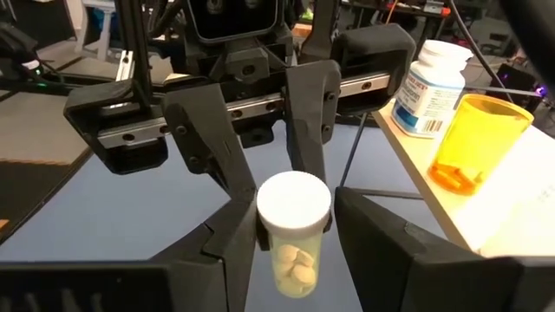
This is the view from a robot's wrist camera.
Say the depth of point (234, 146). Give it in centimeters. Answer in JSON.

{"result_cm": 13.1}

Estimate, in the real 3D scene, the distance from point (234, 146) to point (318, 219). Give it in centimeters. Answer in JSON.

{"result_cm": 5.6}

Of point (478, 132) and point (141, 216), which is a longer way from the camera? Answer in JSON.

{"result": "point (141, 216)"}

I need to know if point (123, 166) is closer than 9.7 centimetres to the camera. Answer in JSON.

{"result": false}

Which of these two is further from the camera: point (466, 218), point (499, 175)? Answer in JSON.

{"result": "point (499, 175)"}

